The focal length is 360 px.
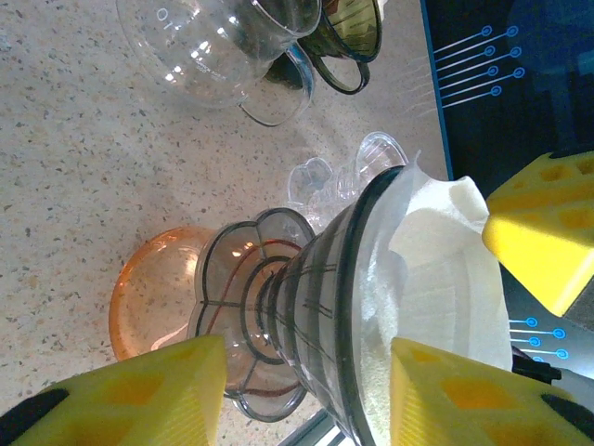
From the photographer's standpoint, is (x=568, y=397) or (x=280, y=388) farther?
(x=280, y=388)

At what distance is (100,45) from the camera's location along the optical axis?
0.213 metres

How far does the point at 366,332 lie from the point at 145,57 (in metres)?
0.227

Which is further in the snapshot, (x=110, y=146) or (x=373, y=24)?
(x=373, y=24)

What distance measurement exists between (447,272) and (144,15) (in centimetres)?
23.4

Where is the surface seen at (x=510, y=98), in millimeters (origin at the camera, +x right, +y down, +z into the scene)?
(383, -221, 639)

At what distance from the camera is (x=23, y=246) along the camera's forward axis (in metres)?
0.175

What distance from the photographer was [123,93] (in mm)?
221

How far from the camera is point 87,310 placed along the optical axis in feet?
0.630

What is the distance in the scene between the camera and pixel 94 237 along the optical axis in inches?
7.84

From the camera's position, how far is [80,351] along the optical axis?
0.614 feet

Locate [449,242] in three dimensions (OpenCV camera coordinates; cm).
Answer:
(6.3, 0.8, 14.8)

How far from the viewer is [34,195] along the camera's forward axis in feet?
0.591

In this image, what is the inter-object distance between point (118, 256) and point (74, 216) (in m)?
0.032

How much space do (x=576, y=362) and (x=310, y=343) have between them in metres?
0.720

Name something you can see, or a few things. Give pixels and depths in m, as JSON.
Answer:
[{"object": "dripper", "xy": [306, 297], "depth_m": 0.110}, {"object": "dark green cup", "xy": [353, 28], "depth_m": 0.325}]

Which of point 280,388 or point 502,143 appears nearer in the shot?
point 280,388

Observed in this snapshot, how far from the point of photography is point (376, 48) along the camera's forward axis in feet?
1.008
